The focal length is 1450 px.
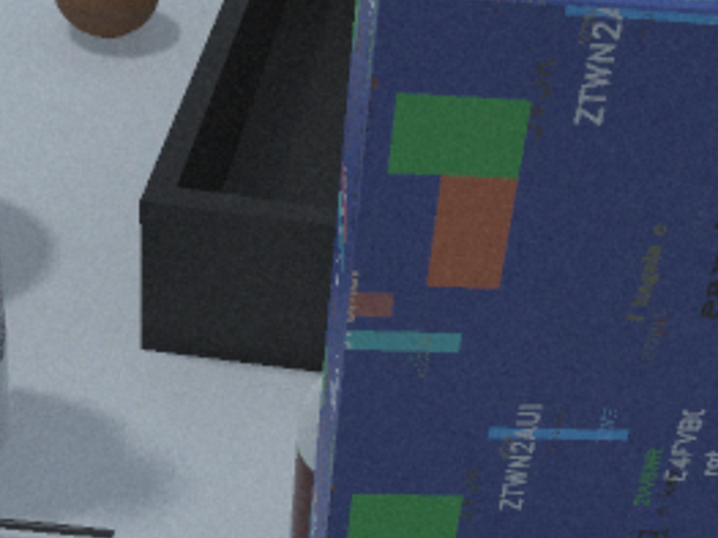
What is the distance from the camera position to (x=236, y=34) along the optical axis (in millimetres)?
664

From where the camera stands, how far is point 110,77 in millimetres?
766

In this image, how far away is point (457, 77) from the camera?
0.288 m

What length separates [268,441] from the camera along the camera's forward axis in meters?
0.568

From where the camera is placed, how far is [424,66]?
286 mm

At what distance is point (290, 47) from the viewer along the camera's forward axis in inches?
31.53

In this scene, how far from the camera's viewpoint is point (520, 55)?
28.6 centimetres

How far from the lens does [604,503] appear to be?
1.206 feet
